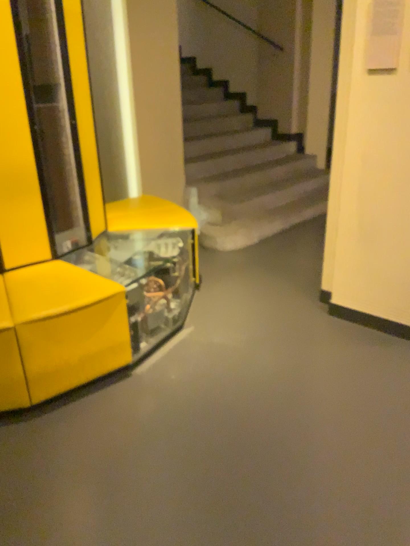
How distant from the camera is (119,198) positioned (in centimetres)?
398

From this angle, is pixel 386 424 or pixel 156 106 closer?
pixel 386 424

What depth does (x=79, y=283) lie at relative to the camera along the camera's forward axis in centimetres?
219

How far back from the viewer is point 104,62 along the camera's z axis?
364 centimetres

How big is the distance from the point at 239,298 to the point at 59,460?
163 centimetres

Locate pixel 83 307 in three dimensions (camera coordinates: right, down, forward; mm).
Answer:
(-531, 176, 2025)

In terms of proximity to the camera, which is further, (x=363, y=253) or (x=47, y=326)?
(x=363, y=253)

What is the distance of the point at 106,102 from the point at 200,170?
1.34 metres

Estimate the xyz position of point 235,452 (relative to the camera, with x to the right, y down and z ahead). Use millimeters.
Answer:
(124, 744, 1849)

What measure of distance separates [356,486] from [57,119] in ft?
7.13

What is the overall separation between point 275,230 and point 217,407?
2.52 m

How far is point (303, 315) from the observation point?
2.88m

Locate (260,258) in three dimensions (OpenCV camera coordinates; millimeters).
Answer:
(464, -74, 3787)

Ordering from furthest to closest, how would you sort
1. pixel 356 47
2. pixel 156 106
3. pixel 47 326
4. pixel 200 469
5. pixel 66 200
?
pixel 156 106
pixel 66 200
pixel 356 47
pixel 47 326
pixel 200 469

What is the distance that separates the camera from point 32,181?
91.1 inches

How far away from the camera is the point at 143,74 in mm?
3779

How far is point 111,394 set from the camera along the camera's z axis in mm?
2217

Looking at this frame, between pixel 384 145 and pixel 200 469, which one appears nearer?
pixel 200 469

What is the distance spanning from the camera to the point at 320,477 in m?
1.72

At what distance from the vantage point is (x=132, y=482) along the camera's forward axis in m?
1.72

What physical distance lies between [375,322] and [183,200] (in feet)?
6.92

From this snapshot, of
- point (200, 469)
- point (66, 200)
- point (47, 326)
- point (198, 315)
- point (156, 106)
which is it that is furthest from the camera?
point (156, 106)

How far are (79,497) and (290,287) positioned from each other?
204 centimetres
